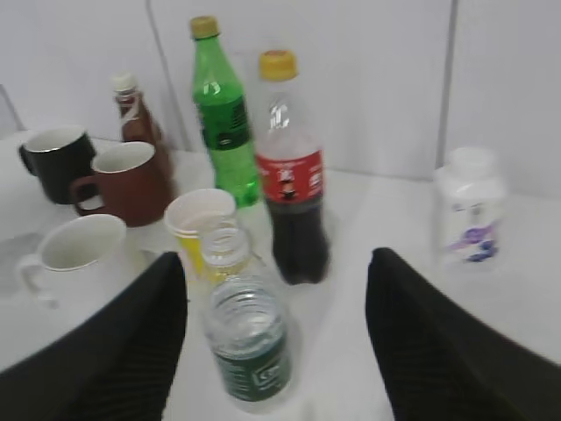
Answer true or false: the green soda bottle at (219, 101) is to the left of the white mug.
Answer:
false
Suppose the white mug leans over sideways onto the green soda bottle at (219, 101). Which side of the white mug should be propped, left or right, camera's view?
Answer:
right
